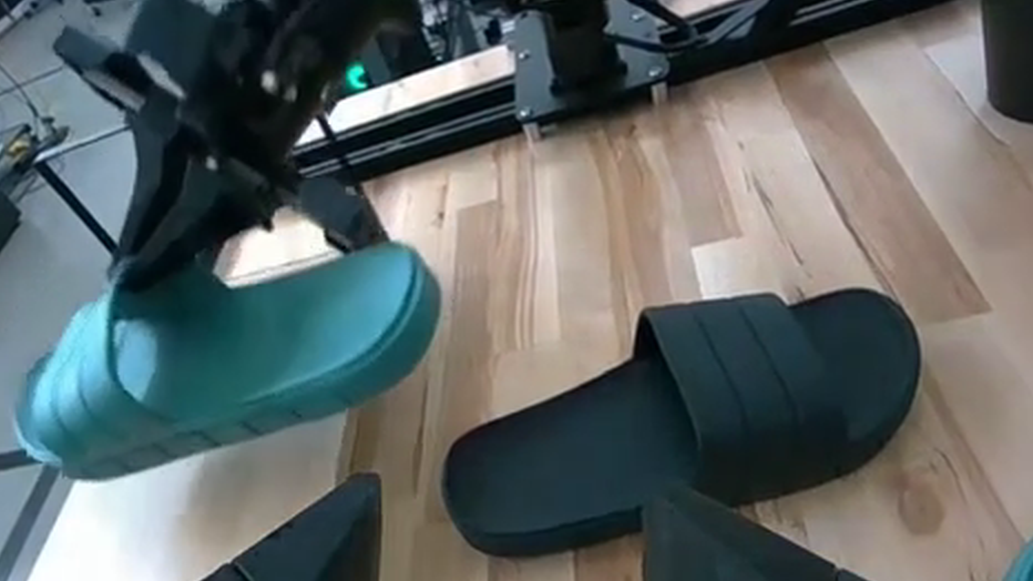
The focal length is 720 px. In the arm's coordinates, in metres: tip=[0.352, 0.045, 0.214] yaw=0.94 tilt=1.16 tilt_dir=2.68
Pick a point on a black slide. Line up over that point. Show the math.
Black slide: pixel (697, 415)
Where the gripper would land: below the picture
Gap right in the picture ≈ 0.036 m
Gap up in the picture ≈ 0.149 m
Picture right, in the arm's axes = (cos(yaw), sin(yaw)) = (cos(0.94), sin(0.94)) = (0.590, 0.808)
Picture up, in the arm's axes = (-sin(yaw), cos(yaw)) = (-0.808, 0.590)
Move = gap right · picture right + gap up · picture up = 0.036 · (0.590, 0.808) + 0.149 · (-0.808, 0.590) = (-0.099, 0.117) m
Goal = tip + move = (0.352, 0.045) + (-0.099, 0.117) = (0.253, 0.162) m
Distance to move = √((-0.099)² + 0.117²) = 0.153 m
Lined up already (within 0.02 m)? 0.153 ≥ 0.02, so no
